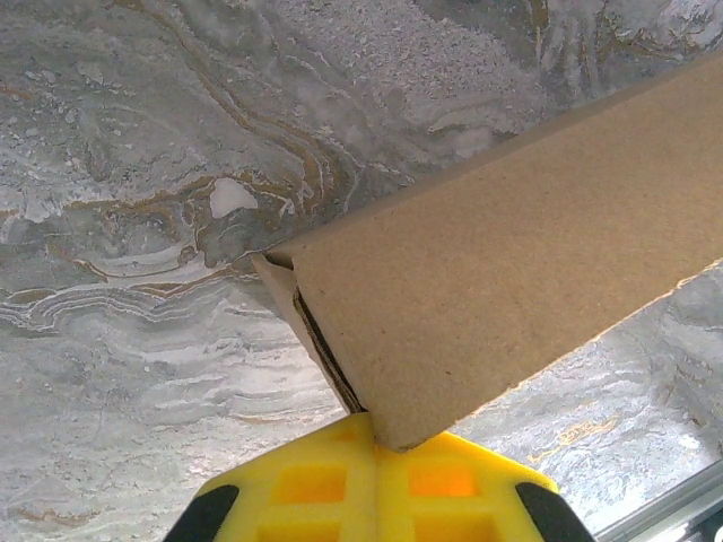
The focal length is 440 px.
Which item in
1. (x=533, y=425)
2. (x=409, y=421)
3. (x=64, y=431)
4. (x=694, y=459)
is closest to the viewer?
(x=409, y=421)

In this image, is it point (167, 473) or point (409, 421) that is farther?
point (167, 473)

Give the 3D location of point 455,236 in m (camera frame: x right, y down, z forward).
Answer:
(0.018, -0.007, 0.088)

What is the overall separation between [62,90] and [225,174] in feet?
0.24

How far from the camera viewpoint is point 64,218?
0.19m

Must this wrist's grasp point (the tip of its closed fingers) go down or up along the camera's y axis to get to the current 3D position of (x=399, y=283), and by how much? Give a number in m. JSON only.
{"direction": "up", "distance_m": 0.033}

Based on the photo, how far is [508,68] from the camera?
246mm

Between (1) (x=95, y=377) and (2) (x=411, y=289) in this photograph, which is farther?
(1) (x=95, y=377)

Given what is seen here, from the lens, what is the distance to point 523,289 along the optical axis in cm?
8.3

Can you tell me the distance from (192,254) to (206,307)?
2.6 cm

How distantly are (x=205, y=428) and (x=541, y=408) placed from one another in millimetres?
205

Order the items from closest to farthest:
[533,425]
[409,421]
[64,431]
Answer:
[409,421], [64,431], [533,425]

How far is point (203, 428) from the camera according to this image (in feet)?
0.72

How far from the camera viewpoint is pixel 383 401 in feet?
0.25

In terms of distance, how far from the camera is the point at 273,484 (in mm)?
65

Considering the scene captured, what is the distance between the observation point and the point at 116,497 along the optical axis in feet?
0.69

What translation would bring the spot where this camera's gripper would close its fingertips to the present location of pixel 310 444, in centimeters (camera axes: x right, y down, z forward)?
(-1.1, -0.6, -1.8)

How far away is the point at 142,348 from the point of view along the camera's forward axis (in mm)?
206

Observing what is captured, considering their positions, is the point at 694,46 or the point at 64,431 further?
the point at 694,46

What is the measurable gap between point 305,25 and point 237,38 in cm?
3.3

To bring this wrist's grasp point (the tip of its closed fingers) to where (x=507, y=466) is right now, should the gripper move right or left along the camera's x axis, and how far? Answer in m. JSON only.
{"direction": "right", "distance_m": 0.020}

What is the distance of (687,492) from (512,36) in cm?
36.1

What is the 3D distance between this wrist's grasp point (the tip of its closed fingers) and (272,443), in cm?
15.8

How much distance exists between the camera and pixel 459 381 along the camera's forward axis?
0.07 meters

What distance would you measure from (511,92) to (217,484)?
25.0 centimetres

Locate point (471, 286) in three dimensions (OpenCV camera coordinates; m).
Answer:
(0.019, 0.003, 0.083)

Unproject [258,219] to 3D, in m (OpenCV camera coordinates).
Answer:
(-0.053, -0.025, 0.215)
